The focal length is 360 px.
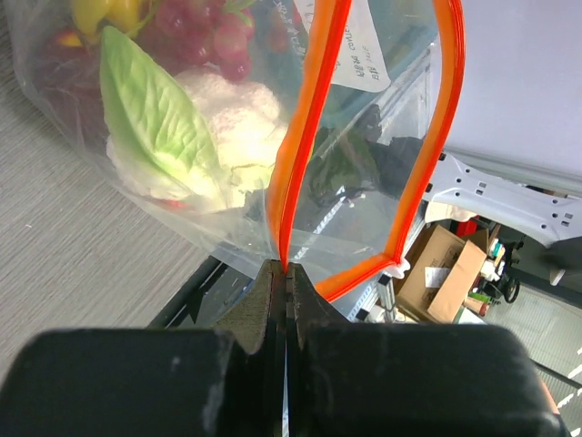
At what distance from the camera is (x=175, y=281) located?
41.0cm

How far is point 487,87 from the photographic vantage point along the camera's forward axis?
2.263 feet

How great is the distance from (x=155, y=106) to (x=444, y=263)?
1.360 meters

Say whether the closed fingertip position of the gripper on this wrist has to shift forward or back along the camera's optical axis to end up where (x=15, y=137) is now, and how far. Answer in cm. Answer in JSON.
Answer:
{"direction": "forward", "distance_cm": 9.8}

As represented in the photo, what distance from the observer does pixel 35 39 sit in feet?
0.727

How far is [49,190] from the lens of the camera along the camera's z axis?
0.276 meters

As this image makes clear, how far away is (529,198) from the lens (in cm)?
45.3

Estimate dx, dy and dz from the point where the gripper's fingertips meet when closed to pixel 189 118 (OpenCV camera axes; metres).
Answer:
(-0.047, -0.068, 0.025)

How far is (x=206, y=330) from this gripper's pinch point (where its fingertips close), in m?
0.116

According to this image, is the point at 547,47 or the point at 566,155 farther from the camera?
the point at 566,155

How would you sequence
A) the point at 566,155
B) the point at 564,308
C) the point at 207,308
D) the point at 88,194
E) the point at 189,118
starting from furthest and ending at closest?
the point at 564,308
the point at 566,155
the point at 207,308
the point at 88,194
the point at 189,118

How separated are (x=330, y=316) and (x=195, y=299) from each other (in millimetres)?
397

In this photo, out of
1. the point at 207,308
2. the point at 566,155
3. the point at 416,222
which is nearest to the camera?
the point at 207,308

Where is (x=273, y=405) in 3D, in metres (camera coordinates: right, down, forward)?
(-0.004, 0.035, 0.068)

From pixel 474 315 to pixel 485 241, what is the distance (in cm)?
106.5

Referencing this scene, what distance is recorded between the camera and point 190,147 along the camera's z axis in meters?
0.180

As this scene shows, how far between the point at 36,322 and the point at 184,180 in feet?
0.749

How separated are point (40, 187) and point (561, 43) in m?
0.731

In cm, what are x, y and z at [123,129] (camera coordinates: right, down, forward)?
(-8.0, -4.3, 16.8)

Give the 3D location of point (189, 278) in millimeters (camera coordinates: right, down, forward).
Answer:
(-122, 68, 425)

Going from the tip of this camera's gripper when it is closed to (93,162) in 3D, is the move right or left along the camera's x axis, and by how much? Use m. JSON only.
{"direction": "left", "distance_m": 0.154}

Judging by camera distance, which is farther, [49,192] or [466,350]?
[49,192]

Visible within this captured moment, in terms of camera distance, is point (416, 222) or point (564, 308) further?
point (564, 308)

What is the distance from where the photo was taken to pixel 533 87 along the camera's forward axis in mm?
638

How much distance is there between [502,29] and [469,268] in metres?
0.956

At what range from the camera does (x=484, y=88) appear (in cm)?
69.5

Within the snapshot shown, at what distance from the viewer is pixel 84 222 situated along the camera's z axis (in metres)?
0.305
